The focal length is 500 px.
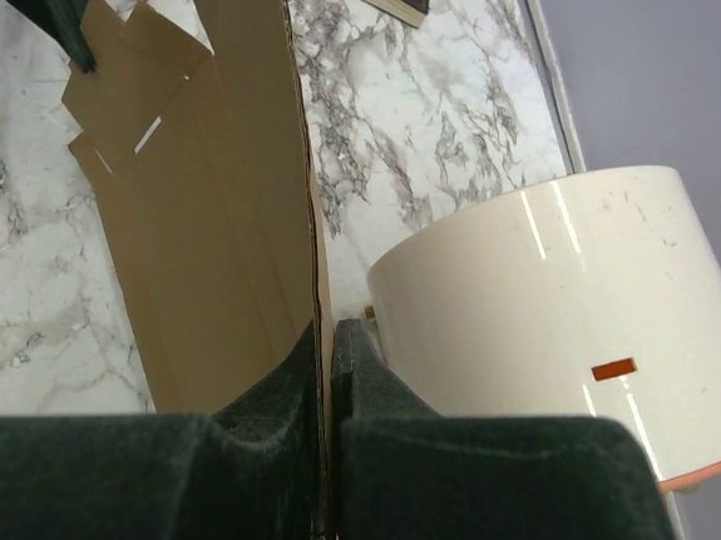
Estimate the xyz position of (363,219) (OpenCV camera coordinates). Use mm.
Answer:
(2, -51, 501)

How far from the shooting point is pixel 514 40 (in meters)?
0.660

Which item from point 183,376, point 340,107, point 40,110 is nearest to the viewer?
point 183,376

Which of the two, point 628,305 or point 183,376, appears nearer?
point 628,305

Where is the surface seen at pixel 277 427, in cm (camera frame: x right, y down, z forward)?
(-1.2, 2.3, 7.1)

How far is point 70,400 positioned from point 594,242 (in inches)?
14.89

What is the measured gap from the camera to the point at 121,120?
0.313 m

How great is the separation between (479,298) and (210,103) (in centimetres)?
18.1

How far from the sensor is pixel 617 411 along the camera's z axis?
0.247 metres

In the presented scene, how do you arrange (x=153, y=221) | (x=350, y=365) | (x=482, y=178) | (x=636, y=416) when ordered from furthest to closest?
1. (x=482, y=178)
2. (x=153, y=221)
3. (x=636, y=416)
4. (x=350, y=365)

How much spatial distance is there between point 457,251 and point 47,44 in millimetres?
415

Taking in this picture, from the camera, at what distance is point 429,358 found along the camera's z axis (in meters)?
0.311

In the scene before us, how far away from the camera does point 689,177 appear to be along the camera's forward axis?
52.4 centimetres

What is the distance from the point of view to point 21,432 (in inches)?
1.32

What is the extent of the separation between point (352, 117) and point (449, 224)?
0.283 meters

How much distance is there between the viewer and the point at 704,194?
51.2cm

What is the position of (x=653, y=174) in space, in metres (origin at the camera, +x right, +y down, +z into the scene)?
(0.176, -0.057, 0.294)

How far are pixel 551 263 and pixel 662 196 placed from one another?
0.090 metres

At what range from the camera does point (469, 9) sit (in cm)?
64.4

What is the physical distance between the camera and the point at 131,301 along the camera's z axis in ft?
1.252

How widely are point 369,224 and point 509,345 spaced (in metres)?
0.259

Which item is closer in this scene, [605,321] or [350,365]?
[350,365]

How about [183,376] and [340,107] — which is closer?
[183,376]
